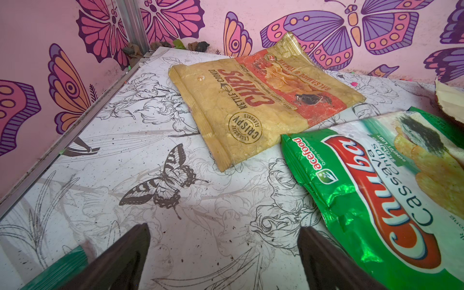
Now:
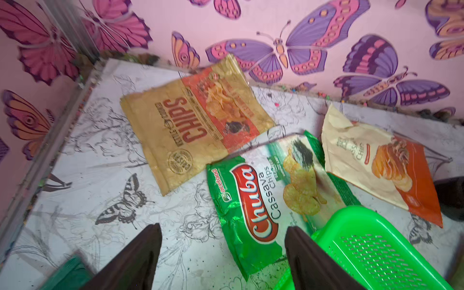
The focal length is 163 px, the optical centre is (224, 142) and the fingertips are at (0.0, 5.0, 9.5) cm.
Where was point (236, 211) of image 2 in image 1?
[351, 201]
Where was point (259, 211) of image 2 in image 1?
[391, 206]
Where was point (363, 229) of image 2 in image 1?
out of view
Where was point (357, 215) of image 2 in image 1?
out of view
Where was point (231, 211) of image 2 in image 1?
[341, 201]
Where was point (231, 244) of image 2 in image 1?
[358, 262]
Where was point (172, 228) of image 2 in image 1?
[238, 225]
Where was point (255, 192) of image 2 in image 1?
[374, 173]
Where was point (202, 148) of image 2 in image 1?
[274, 114]
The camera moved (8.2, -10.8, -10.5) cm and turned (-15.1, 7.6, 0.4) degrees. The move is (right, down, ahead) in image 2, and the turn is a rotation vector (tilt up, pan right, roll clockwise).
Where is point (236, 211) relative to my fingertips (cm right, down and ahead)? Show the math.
In image 1: (351, 201)
Lens distortion: small
Without the rotation = (351, 201) rotated by (15.1, -7.6, -0.4) degrees = (314, 152)
Shift in x = 314 - 236 = 78 px
Pixels from centre = 314 - 224 = 90 px
Depth = (focal length · move right - pixels from centre · move ahead) / shift = (163 · 8.2 - 90 · (-10.5)) / 78 = (1336.6 - (-945)) / 78 = 2281.6 / 78 = 29.3 cm
Right of the camera ≈ 2.1 cm
Down from the camera ≈ 11.7 cm
Offset = (right, down, depth) - fingertips = (2.1, 11.7, 29.3) - (0.0, 5.0, 9.5) = (2.1, 6.7, 19.8) cm
If I closed now, would that point be between the fingertips? no
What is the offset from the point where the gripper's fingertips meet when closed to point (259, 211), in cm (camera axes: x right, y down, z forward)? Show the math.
In image 1: (391, 206)
Lens distortion: small
Without the rotation = (391, 206) rotated by (15.1, -7.6, -0.4) degrees = (344, 155)
Shift in x = 344 - 259 = 85 px
Pixels from centre = 344 - 224 = 120 px
Depth = (focal length · move right - pixels from centre · move ahead) / shift = (163 · 8.2 - 120 · (-10.5)) / 85 = (1336.6 - (-1260)) / 85 = 2596.6 / 85 = 30.5 cm
Right of the camera ≈ 6.6 cm
Down from the camera ≈ 12.1 cm
Offset = (right, down, depth) - fingertips = (6.6, 12.1, 30.5) - (0.0, 5.0, 9.5) = (6.6, 7.1, 21.0) cm
If I closed now, would that point be between the fingertips? no
